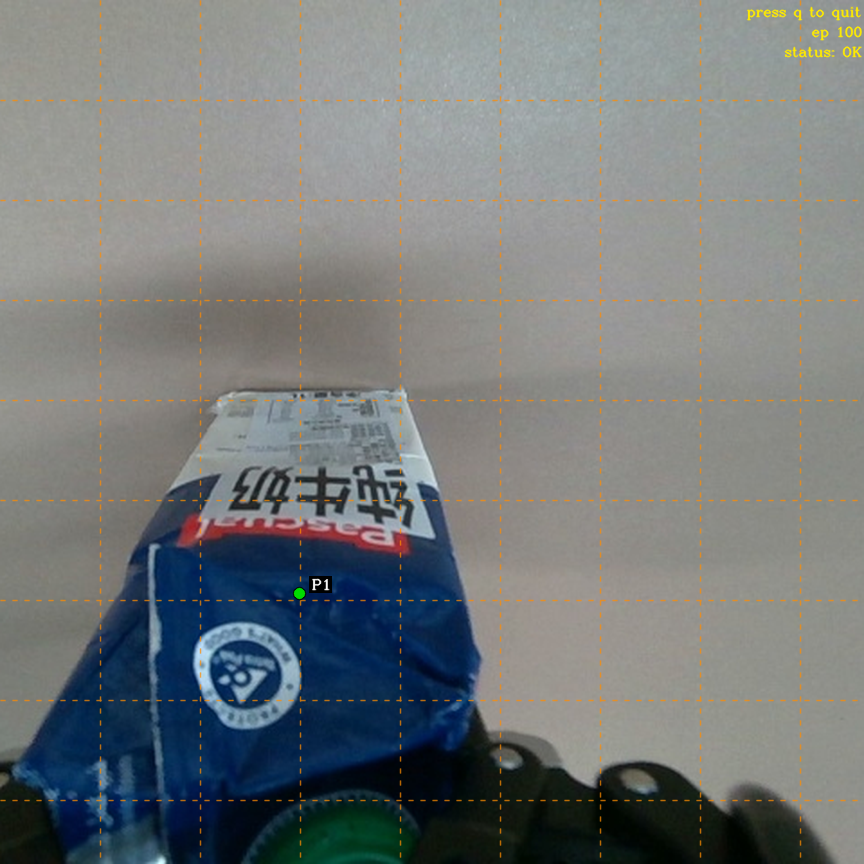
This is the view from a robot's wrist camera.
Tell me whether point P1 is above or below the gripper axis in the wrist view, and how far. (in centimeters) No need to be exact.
up by 4
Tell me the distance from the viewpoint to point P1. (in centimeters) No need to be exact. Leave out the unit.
13
